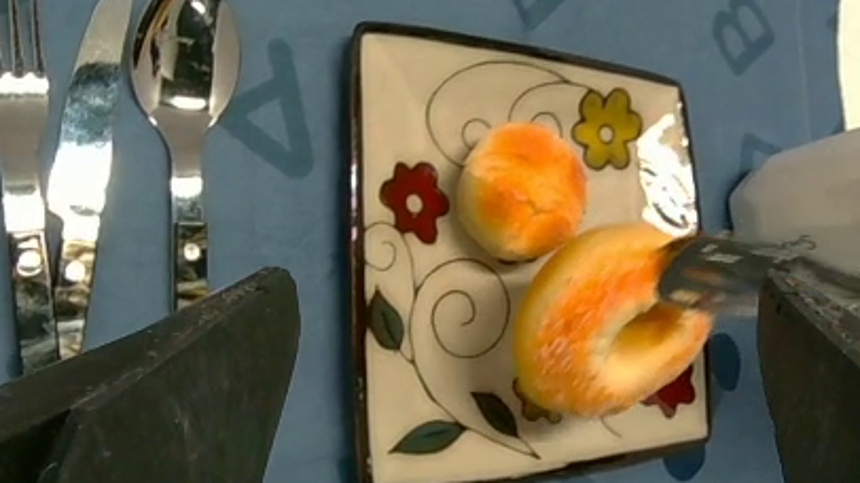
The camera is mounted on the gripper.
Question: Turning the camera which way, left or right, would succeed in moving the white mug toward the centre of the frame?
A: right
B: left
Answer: A

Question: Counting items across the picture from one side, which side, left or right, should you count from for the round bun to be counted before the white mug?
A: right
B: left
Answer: B

